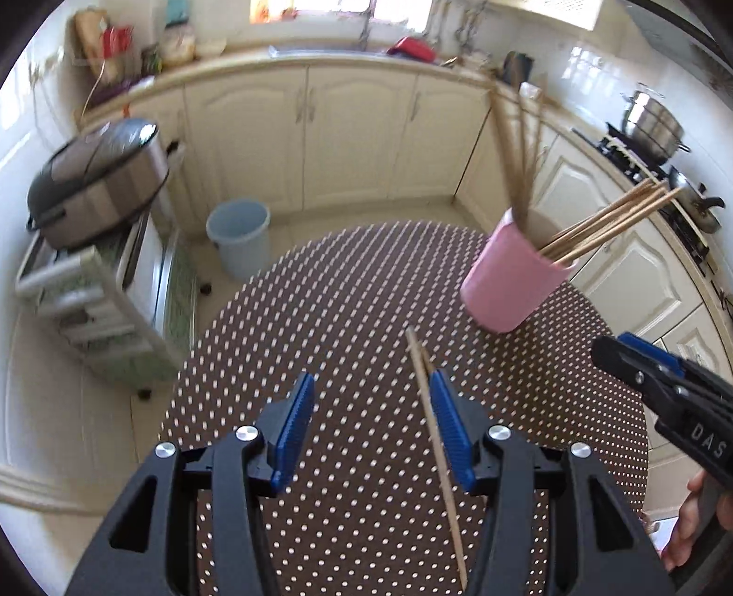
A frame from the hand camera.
camera-to-point at column 267, row 386 distance: 217 millimetres
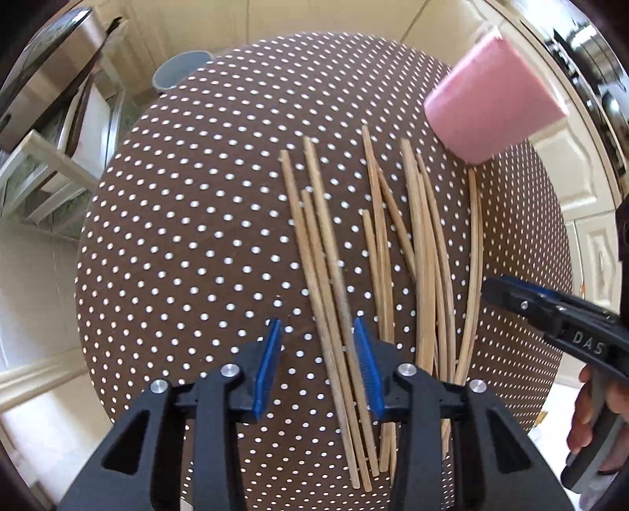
camera-to-point at column 220, row 309 distance: 129 millimetres
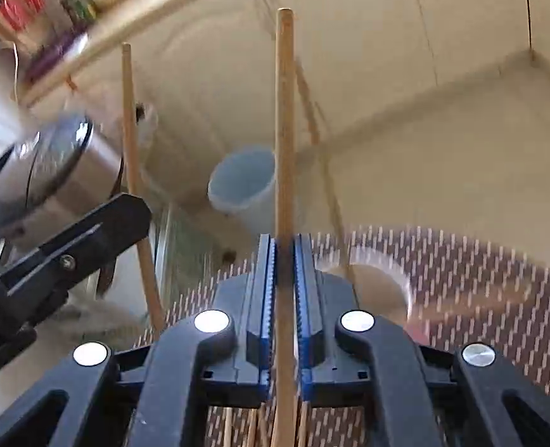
camera-to-point at column 208, row 79 distance: 1118 millimetres
